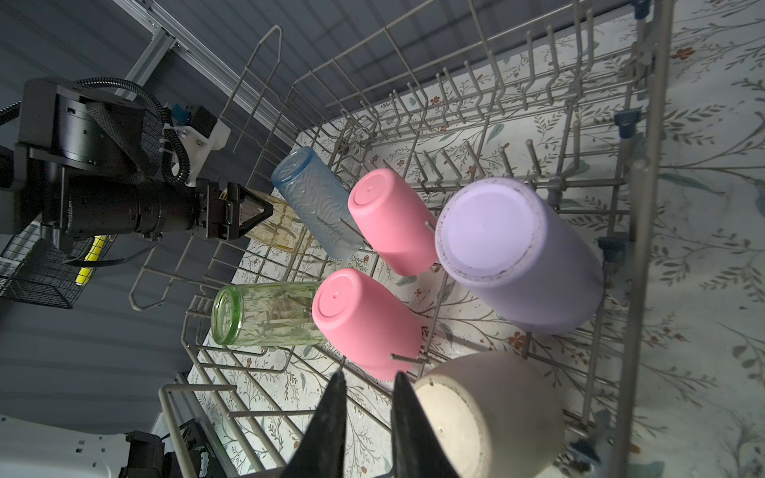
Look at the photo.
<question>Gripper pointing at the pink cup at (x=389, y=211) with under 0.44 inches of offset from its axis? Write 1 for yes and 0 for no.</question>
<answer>0</answer>
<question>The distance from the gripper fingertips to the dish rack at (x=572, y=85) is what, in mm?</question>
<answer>408 millimetres</answer>
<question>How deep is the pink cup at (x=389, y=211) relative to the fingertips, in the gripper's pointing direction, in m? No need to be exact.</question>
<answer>0.18 metres</answer>
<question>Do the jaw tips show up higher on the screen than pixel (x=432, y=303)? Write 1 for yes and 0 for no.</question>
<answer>0</answer>
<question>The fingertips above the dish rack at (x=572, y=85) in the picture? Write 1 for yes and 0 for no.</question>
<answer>0</answer>
